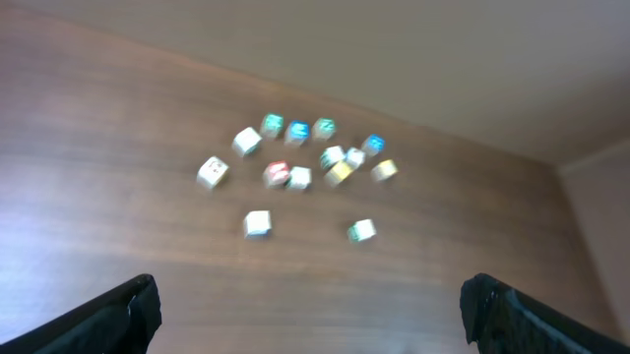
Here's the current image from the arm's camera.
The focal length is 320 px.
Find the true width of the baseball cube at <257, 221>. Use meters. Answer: 0.042
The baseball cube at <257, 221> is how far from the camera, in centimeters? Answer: 49.9
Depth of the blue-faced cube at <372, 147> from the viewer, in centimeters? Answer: 66.5
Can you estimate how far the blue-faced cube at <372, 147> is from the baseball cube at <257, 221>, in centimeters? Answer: 29.7
